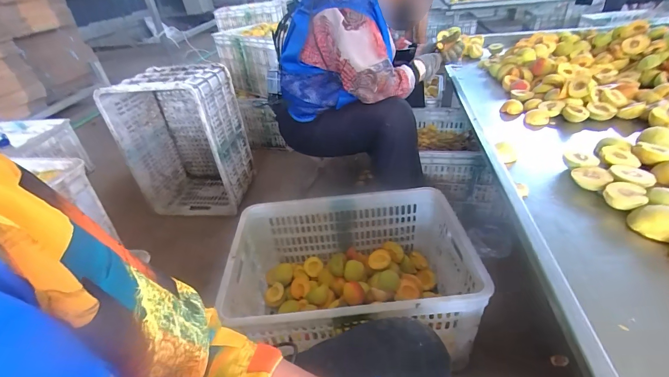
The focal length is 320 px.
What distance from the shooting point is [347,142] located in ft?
3.215

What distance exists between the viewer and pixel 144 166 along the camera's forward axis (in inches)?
47.36

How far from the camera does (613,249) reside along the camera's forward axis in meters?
0.465

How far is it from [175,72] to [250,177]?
0.484m

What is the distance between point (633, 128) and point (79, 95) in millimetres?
2852

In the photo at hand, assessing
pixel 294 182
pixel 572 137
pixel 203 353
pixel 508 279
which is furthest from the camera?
pixel 294 182

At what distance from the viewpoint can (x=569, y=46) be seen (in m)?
1.114

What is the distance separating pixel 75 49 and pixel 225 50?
1441mm

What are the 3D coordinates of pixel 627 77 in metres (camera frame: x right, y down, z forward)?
(0.861, -0.326, 0.943)

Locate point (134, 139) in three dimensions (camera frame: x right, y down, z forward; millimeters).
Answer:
(-712, -176, 1146)

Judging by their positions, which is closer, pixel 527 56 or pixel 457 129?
pixel 527 56

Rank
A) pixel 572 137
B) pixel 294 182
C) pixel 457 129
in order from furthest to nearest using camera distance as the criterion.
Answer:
pixel 294 182
pixel 457 129
pixel 572 137

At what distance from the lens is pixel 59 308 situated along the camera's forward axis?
0.163 meters

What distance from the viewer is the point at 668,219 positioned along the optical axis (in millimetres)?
462

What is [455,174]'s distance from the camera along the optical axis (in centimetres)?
104.7

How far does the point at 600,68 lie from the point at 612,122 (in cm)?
37.3

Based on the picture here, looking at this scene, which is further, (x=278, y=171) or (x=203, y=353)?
(x=278, y=171)

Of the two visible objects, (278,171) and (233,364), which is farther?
(278,171)

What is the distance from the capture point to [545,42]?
44.01 inches

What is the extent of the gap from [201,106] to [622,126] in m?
1.137

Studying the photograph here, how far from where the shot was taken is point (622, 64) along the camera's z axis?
1.004m

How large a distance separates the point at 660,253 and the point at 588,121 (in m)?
0.447

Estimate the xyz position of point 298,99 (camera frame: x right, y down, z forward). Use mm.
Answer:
(-112, -273, 992)
